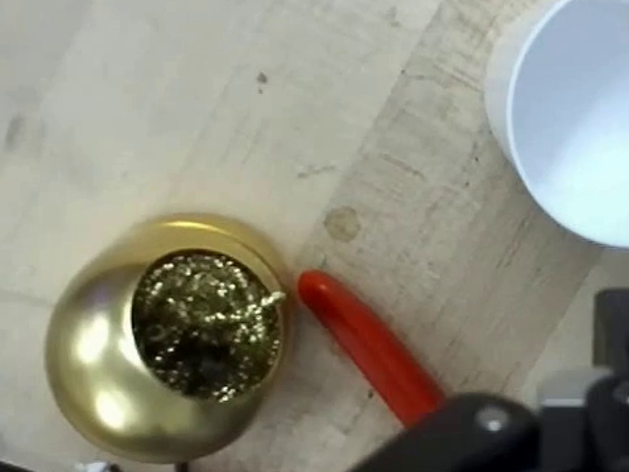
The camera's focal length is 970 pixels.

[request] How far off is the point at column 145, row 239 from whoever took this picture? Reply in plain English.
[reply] The camera is 12.0 inches from the point at column 145, row 239.
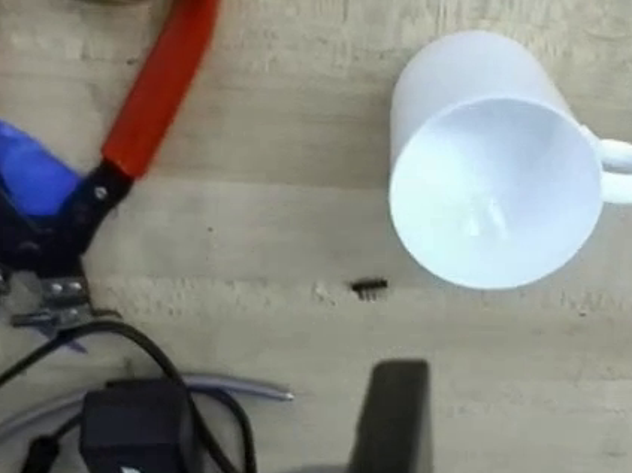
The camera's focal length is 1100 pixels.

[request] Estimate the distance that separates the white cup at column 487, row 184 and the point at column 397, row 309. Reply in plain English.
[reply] approx 5.2 inches
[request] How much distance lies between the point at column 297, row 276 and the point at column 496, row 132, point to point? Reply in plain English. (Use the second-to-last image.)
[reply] Straight line: 3.4 inches.
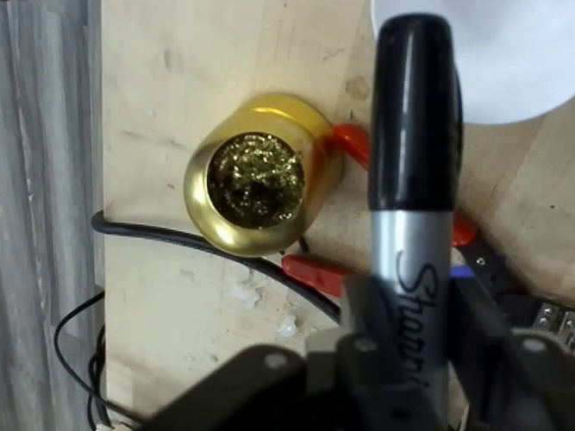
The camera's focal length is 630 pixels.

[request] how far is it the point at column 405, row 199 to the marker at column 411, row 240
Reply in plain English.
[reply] That's roughly 0.4 inches.
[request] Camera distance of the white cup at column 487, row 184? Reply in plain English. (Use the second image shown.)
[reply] About 14.4 inches from the camera.
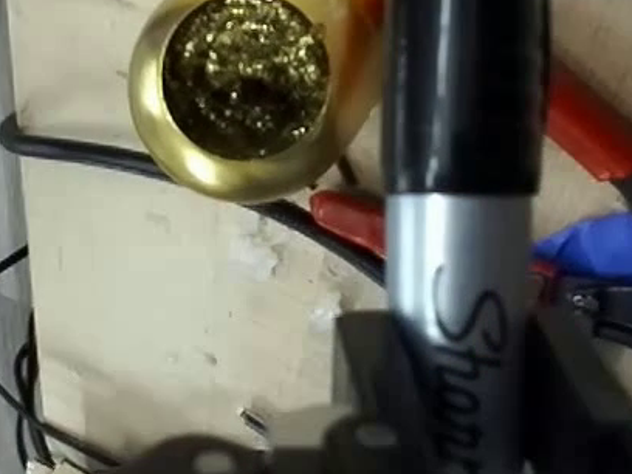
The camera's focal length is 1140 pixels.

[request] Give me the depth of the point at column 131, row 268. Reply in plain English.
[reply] Depth: 19.3 inches.
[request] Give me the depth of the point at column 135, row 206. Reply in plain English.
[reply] About 18.1 inches.
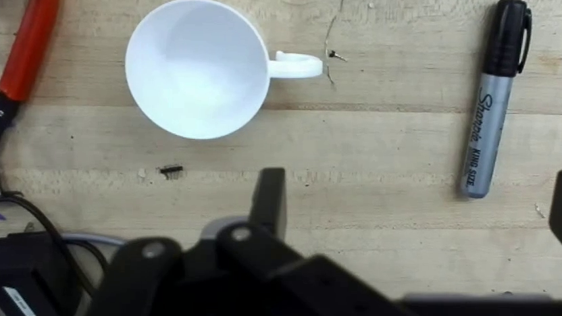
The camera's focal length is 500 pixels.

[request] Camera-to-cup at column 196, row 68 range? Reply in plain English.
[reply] Roughly 13.0 inches from the viewpoint.
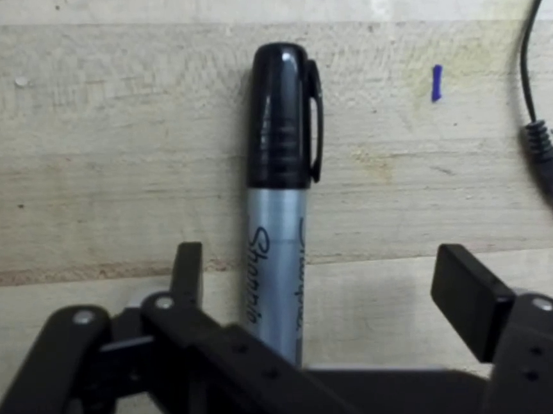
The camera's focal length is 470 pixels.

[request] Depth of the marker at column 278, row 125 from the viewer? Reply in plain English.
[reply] Depth: 6.3 inches.
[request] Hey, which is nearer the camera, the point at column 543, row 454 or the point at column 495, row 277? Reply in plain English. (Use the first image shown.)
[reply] The point at column 543, row 454.
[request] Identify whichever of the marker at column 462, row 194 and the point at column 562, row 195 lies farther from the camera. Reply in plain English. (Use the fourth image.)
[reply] The point at column 562, row 195 is deeper.
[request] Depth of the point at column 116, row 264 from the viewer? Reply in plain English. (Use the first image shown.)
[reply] Estimated at 11.5 inches.
